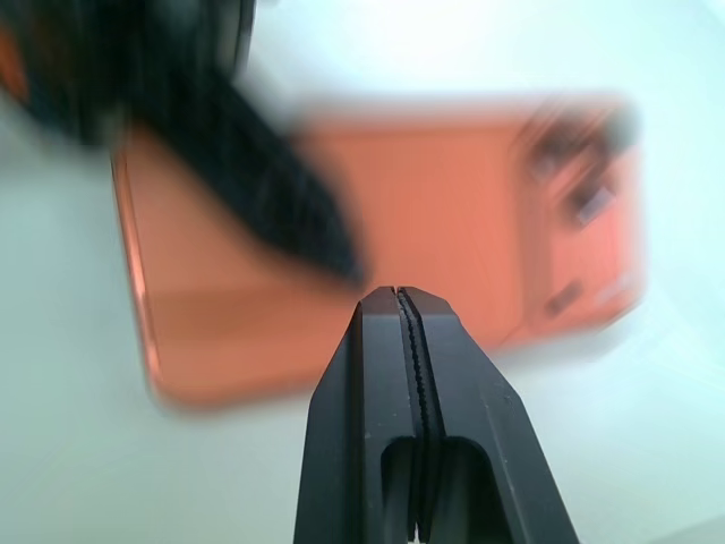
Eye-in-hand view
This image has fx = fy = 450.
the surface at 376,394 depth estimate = 6.1 centimeters
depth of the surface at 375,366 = 6.6 centimeters
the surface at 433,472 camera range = 6.1 centimeters
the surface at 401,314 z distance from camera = 7.8 centimeters
